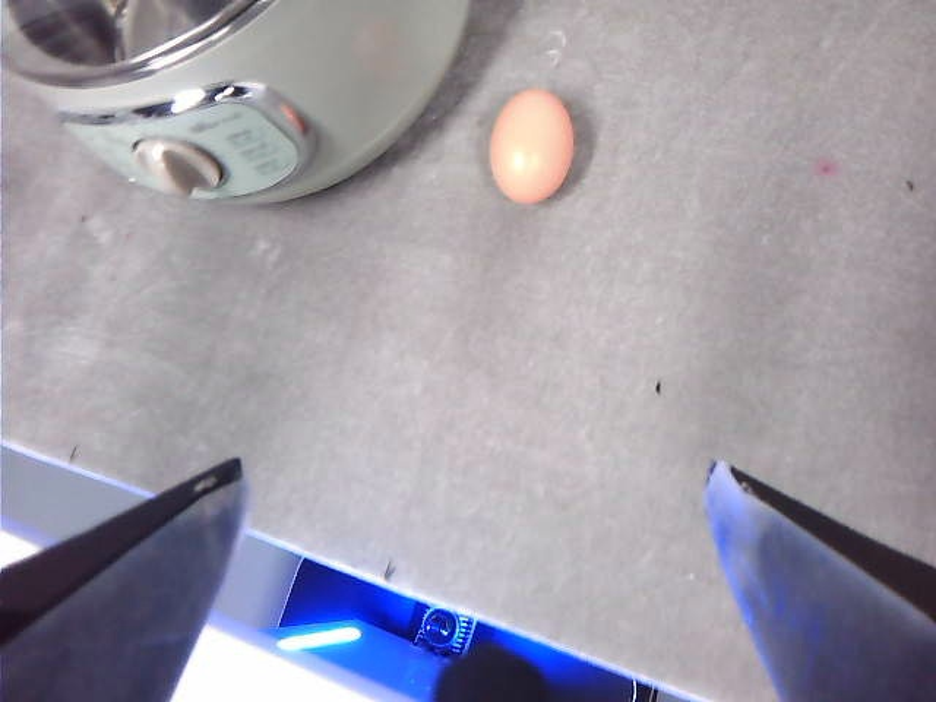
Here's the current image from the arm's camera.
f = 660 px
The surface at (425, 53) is 5.1 cm above the work surface.
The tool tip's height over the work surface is 19.6 cm.
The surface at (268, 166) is 6.9 cm above the work surface.
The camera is 32.8 cm above the work surface.
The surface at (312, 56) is 10.3 cm above the work surface.
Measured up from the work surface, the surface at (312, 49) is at 10.5 cm.
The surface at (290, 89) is 9.7 cm above the work surface.
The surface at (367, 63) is 7.8 cm above the work surface.
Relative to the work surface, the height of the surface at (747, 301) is 0.0 cm.
